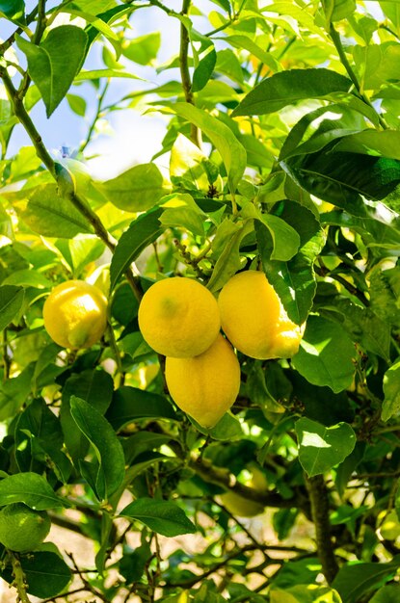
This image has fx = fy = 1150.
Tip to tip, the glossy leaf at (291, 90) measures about 104 mm.
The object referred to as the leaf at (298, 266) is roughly 97 mm long.
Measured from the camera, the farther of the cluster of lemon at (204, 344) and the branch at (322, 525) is the branch.
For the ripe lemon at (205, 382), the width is 65 mm.
